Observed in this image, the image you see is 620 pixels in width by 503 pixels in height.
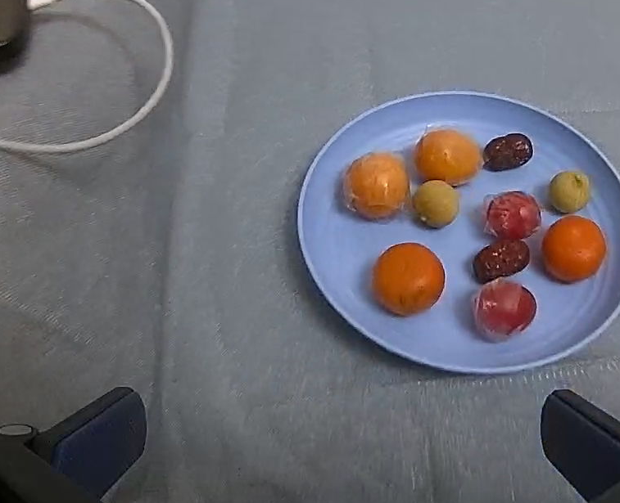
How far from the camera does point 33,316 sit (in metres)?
0.232

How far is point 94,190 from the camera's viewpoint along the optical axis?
280mm

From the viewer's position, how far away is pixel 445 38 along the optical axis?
0.463 meters

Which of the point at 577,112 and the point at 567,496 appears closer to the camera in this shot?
the point at 567,496

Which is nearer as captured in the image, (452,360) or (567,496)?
(567,496)

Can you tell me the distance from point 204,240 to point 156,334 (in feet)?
0.265

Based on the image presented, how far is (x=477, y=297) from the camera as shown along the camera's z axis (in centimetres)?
30.7

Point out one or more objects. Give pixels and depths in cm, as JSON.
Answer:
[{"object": "bare orange", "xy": [572, 248], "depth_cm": 31.5}, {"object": "dark date", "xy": [507, 152], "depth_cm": 36.6}, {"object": "blue plate", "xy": [341, 267], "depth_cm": 34.4}, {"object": "wrapped red fruit", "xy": [505, 309], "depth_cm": 29.8}, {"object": "small green-brown fruit", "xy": [568, 190], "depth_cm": 34.2}]

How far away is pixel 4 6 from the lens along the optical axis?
258 millimetres

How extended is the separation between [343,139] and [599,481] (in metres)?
0.298

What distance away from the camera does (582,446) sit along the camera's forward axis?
11.3cm

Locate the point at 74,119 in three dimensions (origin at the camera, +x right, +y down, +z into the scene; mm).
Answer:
(-113, -62, 270)

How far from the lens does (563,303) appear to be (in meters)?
0.318

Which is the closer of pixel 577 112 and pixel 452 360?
pixel 452 360

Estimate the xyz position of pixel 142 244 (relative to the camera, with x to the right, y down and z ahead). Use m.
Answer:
(-0.089, -0.003, 0.315)

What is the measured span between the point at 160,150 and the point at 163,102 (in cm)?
3.4

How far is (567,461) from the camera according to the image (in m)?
0.119

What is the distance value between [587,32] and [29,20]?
424 millimetres
